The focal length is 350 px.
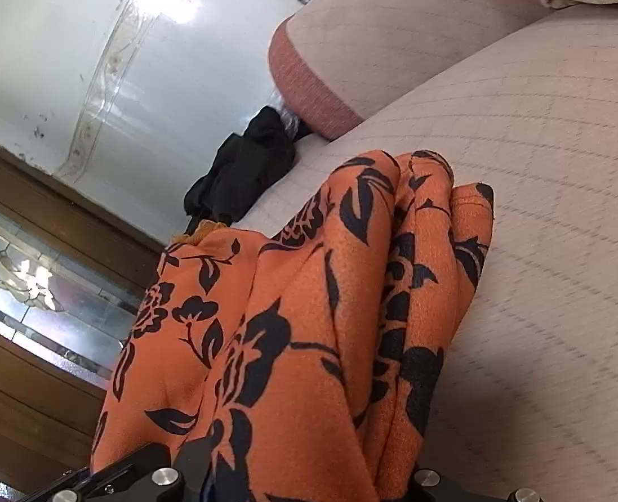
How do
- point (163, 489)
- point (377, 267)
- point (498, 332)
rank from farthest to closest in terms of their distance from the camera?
point (498, 332) > point (377, 267) > point (163, 489)

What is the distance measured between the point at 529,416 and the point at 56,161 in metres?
1.512

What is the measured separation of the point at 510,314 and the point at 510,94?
241 mm

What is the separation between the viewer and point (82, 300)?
98.2 centimetres

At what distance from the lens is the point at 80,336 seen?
3.045 feet

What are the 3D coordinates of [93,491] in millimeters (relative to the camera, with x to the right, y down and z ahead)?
(-110, 115, 116)

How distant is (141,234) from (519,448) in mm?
1340

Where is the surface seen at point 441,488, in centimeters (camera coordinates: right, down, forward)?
(3.4, 5.6, 6.5)

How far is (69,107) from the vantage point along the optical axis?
0.926 metres

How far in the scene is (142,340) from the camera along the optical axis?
0.653 feet

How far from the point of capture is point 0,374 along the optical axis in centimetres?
67.0

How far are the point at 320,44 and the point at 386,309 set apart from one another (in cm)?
55.6

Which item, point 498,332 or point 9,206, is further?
point 9,206

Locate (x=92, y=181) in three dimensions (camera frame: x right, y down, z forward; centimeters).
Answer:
(-83.7, -31.5, 115.5)

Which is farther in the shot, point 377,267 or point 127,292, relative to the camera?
point 127,292

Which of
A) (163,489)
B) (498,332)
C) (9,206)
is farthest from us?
(9,206)

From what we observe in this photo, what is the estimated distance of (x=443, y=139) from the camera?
0.322 meters

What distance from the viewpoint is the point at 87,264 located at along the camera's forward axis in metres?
1.045

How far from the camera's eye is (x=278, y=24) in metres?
0.722

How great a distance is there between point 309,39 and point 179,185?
32.29 inches

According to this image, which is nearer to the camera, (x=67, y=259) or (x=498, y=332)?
(x=498, y=332)

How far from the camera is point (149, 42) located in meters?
0.771

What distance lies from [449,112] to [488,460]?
1.122 feet
